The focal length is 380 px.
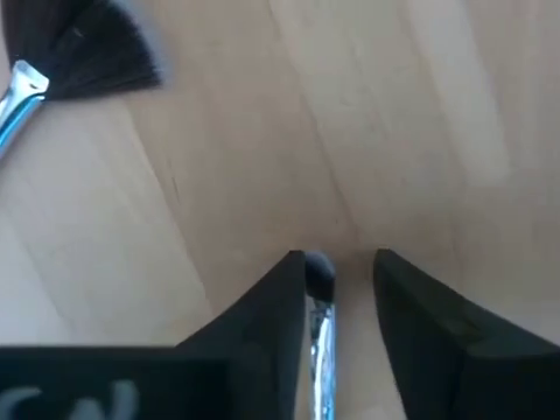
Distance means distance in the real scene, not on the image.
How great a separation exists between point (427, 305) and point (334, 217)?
0.128 feet

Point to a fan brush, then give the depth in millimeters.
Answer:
(77,47), 101 millimeters

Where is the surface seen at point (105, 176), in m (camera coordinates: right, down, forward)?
(-0.049, -0.009, 0.109)

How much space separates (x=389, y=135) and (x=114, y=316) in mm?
95

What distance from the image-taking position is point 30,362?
35mm

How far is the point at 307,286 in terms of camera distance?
10.8 centimetres

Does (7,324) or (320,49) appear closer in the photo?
(320,49)

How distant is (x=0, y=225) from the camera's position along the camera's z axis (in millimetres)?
114

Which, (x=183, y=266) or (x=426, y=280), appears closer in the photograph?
(x=426, y=280)

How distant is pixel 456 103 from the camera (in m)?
0.10

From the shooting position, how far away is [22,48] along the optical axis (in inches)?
4.02

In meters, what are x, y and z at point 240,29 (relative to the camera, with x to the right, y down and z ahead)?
(-0.010, -0.048, 0.100)

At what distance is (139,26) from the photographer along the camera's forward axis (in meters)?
0.10

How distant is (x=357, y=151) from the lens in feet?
0.33

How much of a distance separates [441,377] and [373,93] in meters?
0.07

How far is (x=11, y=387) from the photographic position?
1.39 inches

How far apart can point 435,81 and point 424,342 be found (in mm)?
66
